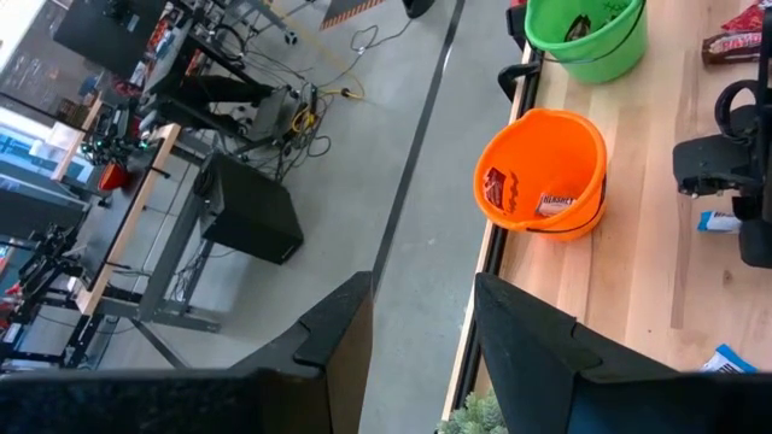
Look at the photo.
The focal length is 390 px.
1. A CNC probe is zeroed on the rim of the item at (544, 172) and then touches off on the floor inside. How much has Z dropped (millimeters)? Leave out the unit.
123
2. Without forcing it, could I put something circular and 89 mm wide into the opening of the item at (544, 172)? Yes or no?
yes
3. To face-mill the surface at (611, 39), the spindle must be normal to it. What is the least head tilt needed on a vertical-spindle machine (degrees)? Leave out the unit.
80
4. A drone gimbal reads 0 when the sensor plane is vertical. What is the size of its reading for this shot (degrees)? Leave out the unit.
42
